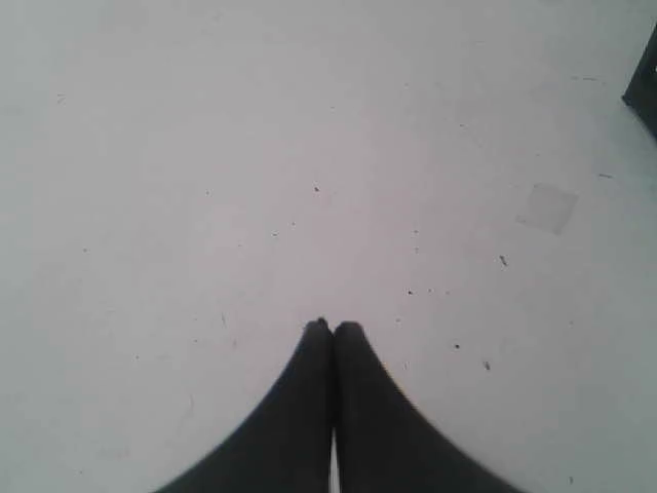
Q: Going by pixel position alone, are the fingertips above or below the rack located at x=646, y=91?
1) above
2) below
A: 2
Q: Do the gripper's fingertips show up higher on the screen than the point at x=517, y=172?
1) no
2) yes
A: 1
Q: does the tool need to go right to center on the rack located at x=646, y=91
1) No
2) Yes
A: 2
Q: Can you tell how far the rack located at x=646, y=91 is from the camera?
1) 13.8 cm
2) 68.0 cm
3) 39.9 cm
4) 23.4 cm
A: 3
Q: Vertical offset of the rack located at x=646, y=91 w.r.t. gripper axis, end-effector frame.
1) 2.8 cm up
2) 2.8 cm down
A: 1
